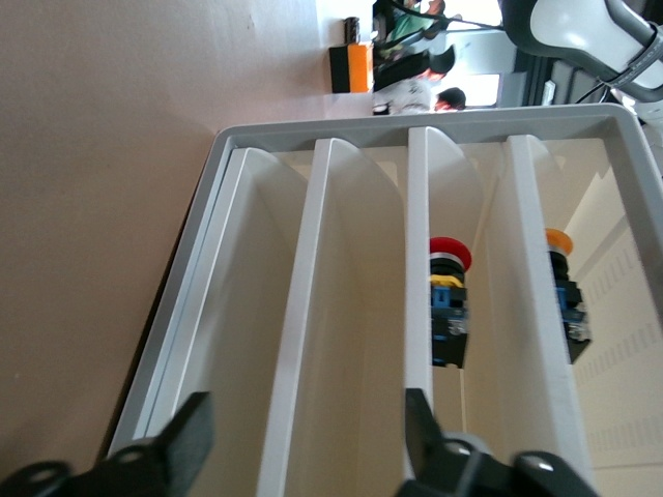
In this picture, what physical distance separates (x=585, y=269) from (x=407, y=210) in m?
0.159

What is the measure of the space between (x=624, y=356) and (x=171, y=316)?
0.279 metres

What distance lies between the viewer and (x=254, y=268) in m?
0.310

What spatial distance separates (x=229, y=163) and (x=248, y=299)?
10.2 centimetres

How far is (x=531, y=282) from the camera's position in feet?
0.701

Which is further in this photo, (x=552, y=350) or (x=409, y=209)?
(x=409, y=209)

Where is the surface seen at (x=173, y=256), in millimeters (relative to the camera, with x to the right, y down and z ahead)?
(-103, 2, 255)

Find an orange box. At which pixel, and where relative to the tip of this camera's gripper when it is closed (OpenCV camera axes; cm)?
(357,67), offset (5.0, -37.8, 51.7)

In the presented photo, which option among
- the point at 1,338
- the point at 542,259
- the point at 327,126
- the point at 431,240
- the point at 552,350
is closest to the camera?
the point at 1,338

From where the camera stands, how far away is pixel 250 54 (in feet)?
1.195

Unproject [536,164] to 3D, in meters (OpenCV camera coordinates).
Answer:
(0.141, -0.062, 0.279)

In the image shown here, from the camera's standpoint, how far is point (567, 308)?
0.226 meters

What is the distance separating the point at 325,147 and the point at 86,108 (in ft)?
0.479

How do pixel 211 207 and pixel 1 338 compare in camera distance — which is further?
pixel 211 207

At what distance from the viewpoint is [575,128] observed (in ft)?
0.876

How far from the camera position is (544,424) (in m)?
0.187

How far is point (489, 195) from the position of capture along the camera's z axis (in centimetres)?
31.4

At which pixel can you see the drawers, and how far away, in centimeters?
(310, 312), 22.6 centimeters

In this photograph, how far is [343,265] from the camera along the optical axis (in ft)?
1.114
